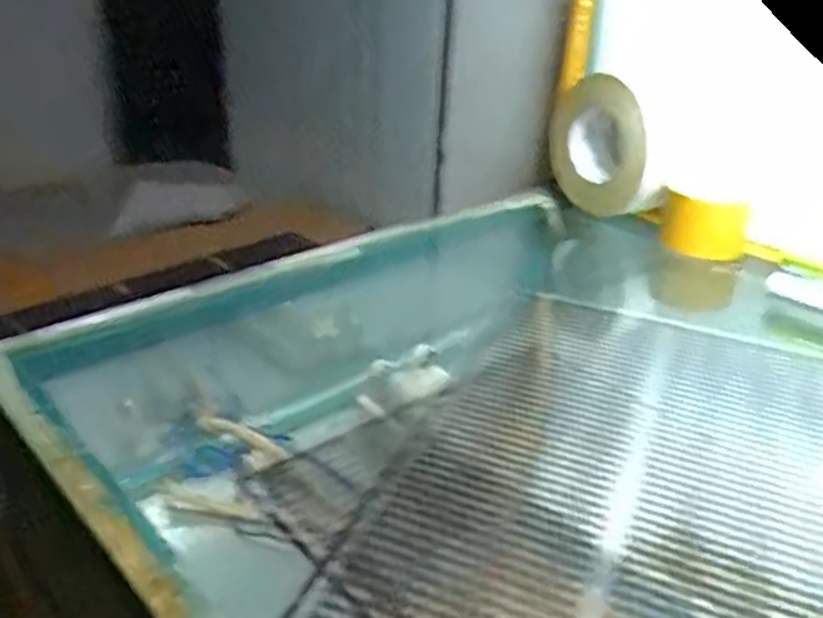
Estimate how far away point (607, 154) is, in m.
0.75
